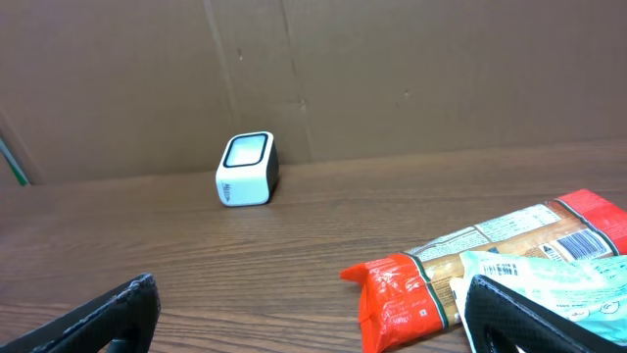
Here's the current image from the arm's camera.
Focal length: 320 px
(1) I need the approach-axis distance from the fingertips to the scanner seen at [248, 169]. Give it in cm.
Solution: 40.1 cm from the fingertips.
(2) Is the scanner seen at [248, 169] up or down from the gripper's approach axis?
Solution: Shift down.
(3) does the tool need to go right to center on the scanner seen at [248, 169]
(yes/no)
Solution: no
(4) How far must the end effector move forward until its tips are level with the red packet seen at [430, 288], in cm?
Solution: 13.8 cm.
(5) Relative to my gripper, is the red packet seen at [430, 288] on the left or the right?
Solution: Looks like right.
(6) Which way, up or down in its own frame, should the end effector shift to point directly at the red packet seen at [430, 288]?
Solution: Shift down.
